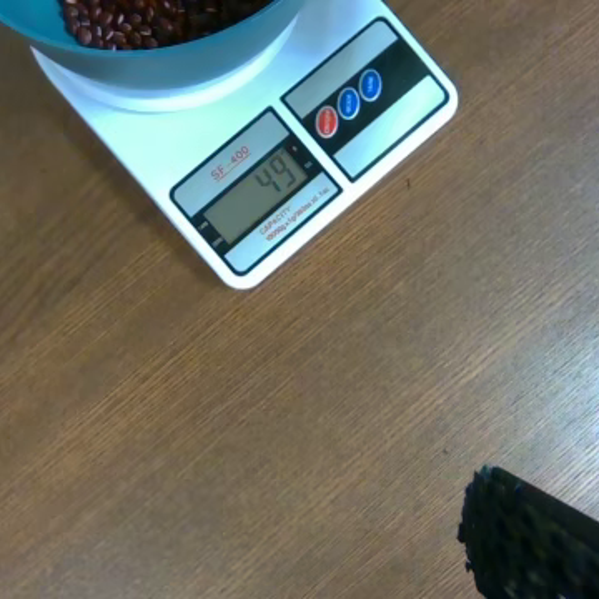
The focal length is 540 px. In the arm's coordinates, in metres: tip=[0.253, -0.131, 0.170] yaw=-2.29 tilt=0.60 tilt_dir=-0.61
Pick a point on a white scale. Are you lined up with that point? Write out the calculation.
White scale: at (253, 150)
Going straight down, the gripper lands at: (248, 416)
Error right in the image: about 0.003 m
Error up in the image: about 0.130 m
Image right, in the arm's axes = (cos(yaw), sin(yaw)) = (cos(-2.29), sin(-2.29)) = (-0.659, -0.752)
Image up, in the arm's axes = (-sin(yaw), cos(yaw)) = (0.752, -0.659)
Move = error right * image right + error up * image up = 0.003 * (-0.659, -0.752) + 0.130 * (0.752, -0.659) = (0.096, -0.088) m
New position = tip + move = (0.253, -0.131) + (0.096, -0.088) = (0.349, -0.219) m
Length of the move = sqrt(0.096^2 + (-0.088)^2) = 0.130 m
Lined up (within 0.02 m)? 0.130 >= 0.02, so no
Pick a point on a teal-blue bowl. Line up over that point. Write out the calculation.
Teal-blue bowl: at (183, 65)
Going straight down, the gripper lands at: (248, 416)
Error right in the image: about -0.023 m
Error up in the image: about 0.138 m
Image right, in the arm's axes = (cos(yaw), sin(yaw)) = (cos(-2.29), sin(-2.29)) = (-0.659, -0.752)
Image up, in the arm's axes = (-sin(yaw), cos(yaw)) = (0.752, -0.659)
Move = error right * image right + error up * image up = -0.023 * (-0.659, -0.752) + 0.138 * (0.752, -0.659) = (0.119, -0.074) m
New position = tip + move = (0.253, -0.131) + (0.119, -0.074) = (0.372, -0.205) m
Length of the move = sqrt(0.119^2 + (-0.074)^2) = 0.140 m
Lined up before moving (within 0.02 m)? 0.140 >= 0.02, so no
